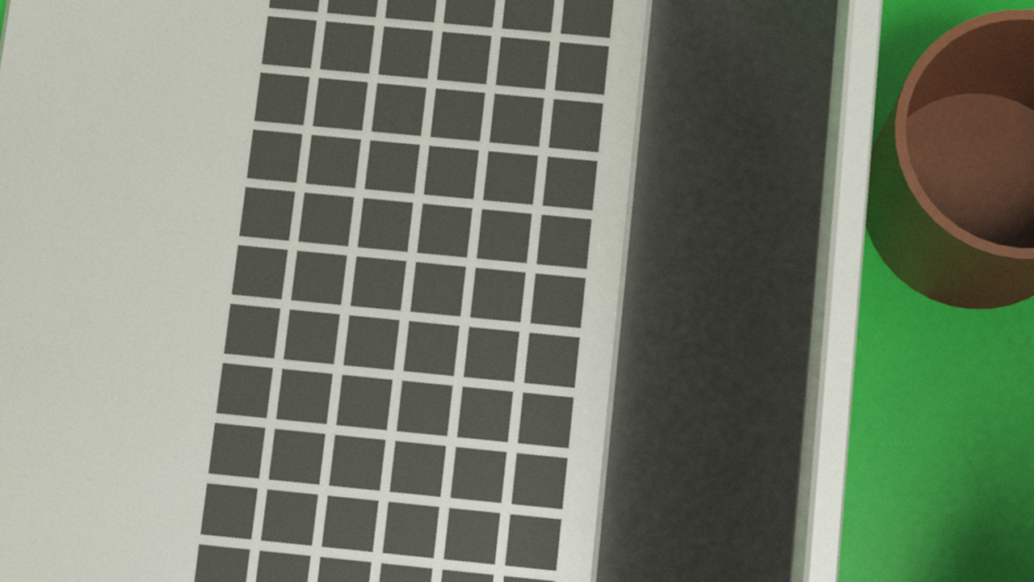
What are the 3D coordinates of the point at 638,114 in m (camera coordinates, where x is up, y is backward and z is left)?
(0.056, -0.680, -0.039)

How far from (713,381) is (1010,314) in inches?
6.37

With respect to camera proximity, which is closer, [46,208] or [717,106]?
[717,106]

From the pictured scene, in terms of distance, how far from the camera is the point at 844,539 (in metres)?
0.67

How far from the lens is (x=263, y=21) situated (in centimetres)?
69.5

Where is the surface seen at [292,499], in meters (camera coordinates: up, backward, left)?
(-0.065, -0.665, 0.070)

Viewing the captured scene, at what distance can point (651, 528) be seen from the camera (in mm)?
596

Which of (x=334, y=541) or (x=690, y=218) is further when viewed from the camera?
(x=334, y=541)

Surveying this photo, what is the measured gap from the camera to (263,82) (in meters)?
0.69

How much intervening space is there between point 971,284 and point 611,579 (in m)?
0.14

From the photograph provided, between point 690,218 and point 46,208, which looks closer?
point 690,218

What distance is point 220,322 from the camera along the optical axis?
26.65 inches

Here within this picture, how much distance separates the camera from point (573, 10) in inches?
27.16

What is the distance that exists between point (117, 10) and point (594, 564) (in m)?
0.24

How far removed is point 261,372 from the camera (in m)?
0.67

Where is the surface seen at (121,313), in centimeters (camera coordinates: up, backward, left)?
(-0.7, -67.9, 12.5)

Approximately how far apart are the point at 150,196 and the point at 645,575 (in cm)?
20.8

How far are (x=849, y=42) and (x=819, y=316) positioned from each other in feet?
0.21

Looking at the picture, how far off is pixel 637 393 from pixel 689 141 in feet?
0.25

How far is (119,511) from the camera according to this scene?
0.67 m

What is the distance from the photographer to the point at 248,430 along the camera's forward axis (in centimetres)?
66.9
